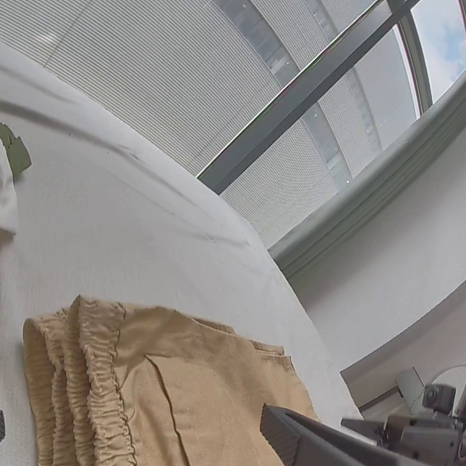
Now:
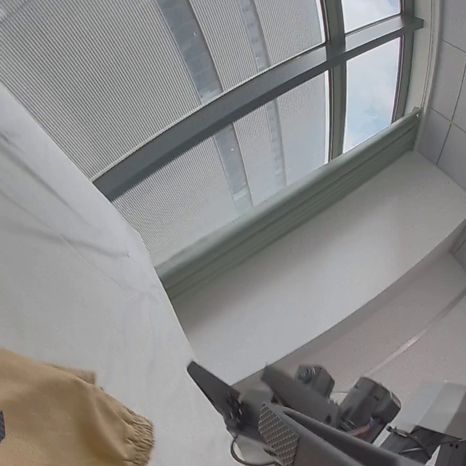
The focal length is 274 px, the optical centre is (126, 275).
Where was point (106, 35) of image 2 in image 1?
[182, 41]
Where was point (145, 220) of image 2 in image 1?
[251, 208]
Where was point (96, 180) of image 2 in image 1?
[200, 177]
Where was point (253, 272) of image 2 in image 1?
[365, 245]
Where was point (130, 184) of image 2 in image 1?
[232, 176]
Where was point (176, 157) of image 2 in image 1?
[272, 141]
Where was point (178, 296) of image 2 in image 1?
[294, 276]
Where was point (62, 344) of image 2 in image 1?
[233, 320]
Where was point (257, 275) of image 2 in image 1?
[369, 247]
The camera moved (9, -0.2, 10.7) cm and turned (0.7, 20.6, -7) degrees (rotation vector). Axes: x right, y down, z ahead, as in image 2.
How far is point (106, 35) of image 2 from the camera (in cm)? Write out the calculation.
In image 1: (182, 41)
Lens distortion: too large to triangulate
Depth by eye ≈ 86.0 cm
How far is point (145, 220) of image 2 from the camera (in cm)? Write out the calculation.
In image 1: (251, 208)
Lens distortion: too large to triangulate
Depth by eye ≈ 155.7 cm
